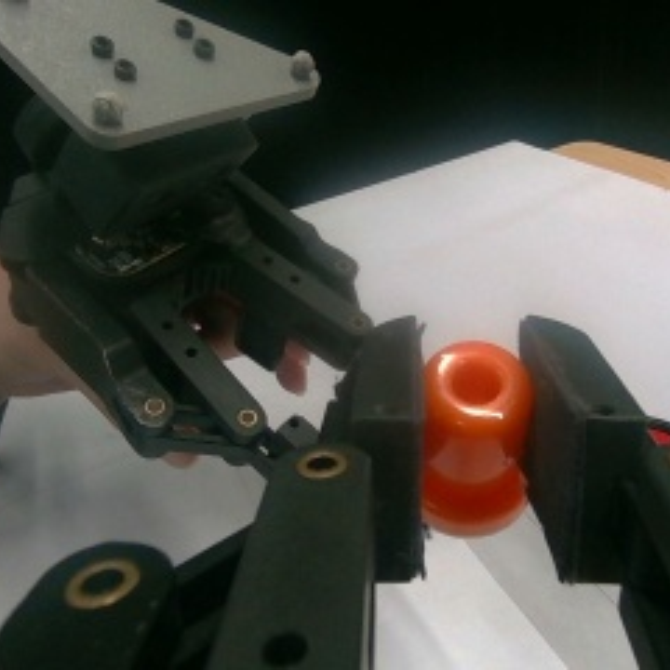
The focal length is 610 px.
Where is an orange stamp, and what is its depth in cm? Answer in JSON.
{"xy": [473, 434], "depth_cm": 9.2}
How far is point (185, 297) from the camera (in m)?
0.177
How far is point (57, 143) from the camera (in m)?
0.138
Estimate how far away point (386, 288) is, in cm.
41.0
